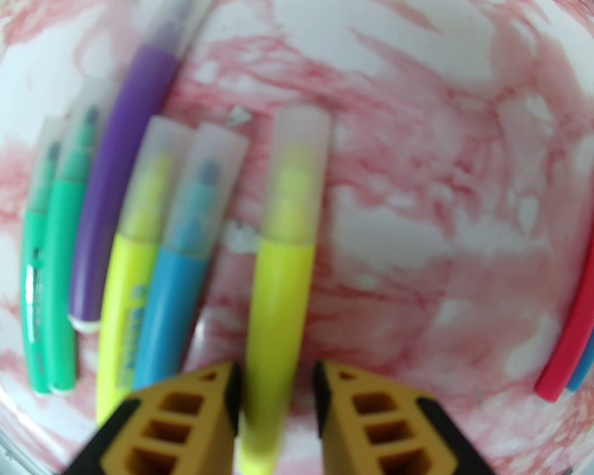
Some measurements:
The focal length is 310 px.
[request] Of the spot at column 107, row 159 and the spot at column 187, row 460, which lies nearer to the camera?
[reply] The spot at column 187, row 460
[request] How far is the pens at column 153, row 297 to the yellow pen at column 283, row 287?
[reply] 38 millimetres
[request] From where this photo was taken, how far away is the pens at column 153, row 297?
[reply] 83 millimetres
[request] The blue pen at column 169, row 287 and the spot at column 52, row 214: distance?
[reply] 51 millimetres
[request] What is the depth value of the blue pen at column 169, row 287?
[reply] 82 millimetres
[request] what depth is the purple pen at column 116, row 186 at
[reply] 82 millimetres
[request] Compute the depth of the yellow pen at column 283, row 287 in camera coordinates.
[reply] 77 millimetres
